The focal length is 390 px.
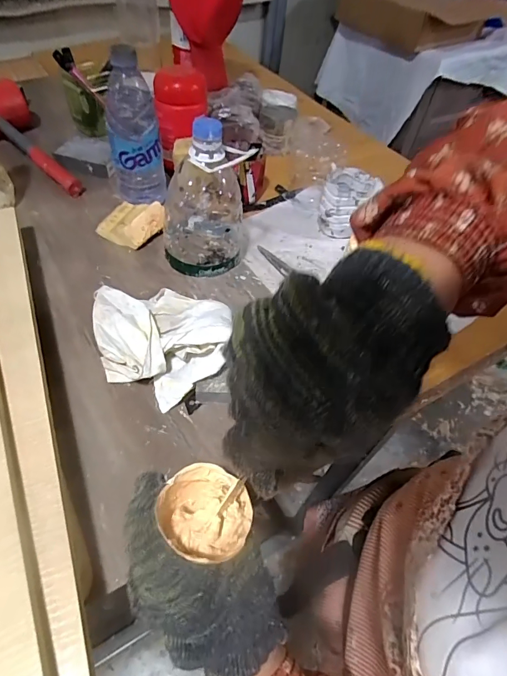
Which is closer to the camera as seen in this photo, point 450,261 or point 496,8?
point 450,261

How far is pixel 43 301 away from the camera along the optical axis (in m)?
0.456

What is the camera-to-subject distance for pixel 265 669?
0.217 m

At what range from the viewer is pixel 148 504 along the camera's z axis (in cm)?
21.4

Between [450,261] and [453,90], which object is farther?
[453,90]

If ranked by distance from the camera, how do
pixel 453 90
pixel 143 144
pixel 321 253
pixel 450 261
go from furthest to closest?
pixel 453 90
pixel 321 253
pixel 143 144
pixel 450 261

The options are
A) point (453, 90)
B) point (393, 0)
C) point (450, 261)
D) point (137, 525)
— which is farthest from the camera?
point (453, 90)

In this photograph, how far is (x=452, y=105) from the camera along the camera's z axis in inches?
49.34

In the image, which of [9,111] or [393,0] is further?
[393,0]

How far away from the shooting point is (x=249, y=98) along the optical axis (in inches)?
28.07

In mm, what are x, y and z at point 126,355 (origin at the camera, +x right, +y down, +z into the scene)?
(-130, 19, 379)

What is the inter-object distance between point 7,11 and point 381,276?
1.160m

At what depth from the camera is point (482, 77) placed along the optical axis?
1203 mm

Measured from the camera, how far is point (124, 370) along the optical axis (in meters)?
0.380

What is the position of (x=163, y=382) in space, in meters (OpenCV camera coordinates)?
(-0.096, 0.047, 0.390)

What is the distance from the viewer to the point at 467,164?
0.630 feet

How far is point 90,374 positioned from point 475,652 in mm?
365

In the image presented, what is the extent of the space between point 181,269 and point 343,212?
0.795ft

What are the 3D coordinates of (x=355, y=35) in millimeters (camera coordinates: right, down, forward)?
(274, -840, 1154)

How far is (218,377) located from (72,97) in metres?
0.591

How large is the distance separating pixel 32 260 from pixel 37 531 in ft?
1.188

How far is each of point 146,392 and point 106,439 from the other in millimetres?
62

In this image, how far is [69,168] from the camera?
0.629 m
